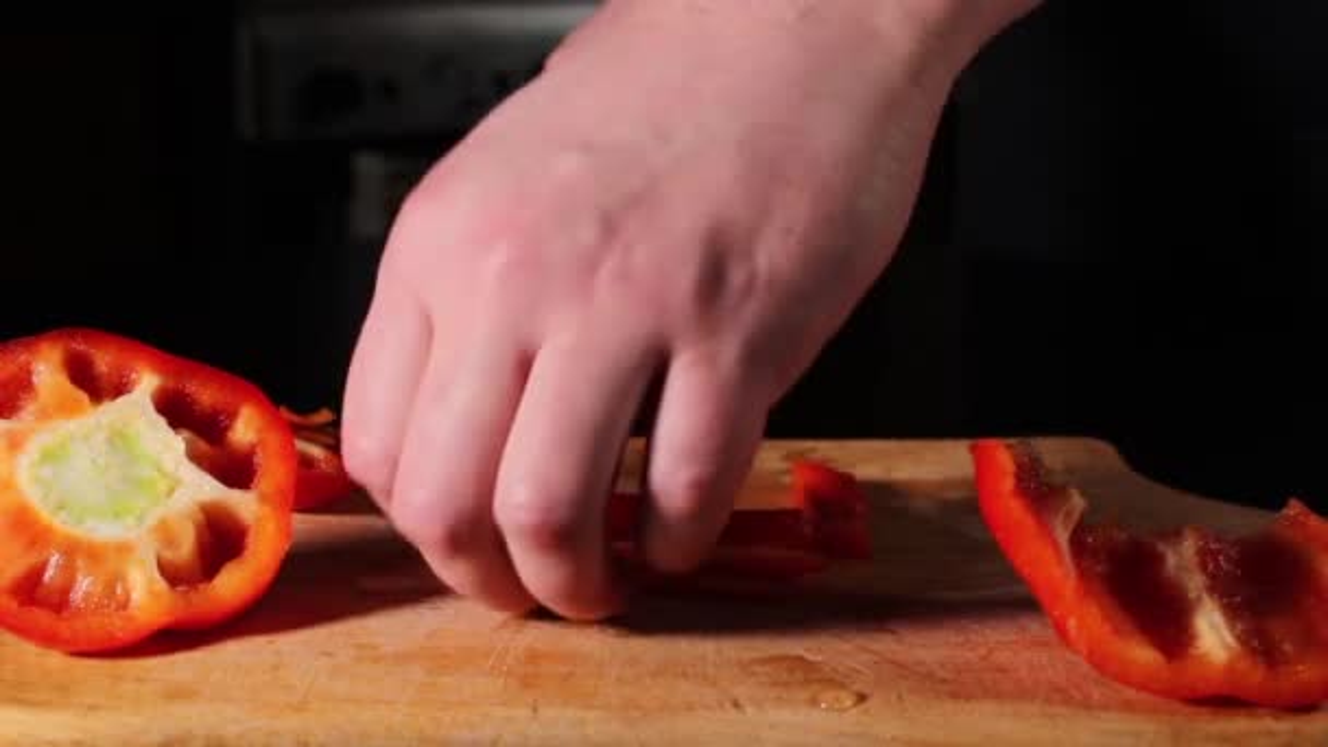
1. From the camera, how far is pixel (693,431) in m? Round it.
0.50
2. Please determine whether the bell pepper slice at (774,527) is closer to the camera than pixel (868,324). (Y/N)
Y.
3. How far is pixel (656,162) from me, looking through this camera in m? Round it.
0.50
4. How far is pixel (1014,496) from where the picture was taken in m? Round it.
0.57
